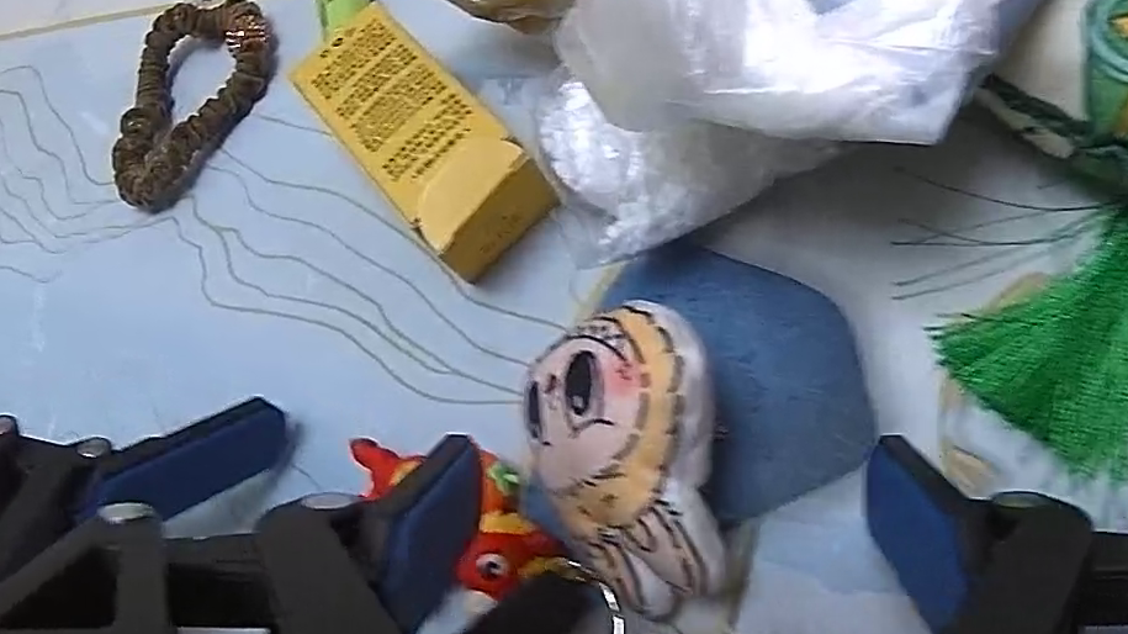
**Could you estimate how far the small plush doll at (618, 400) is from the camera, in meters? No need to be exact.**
0.15

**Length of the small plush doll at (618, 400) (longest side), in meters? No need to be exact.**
0.05

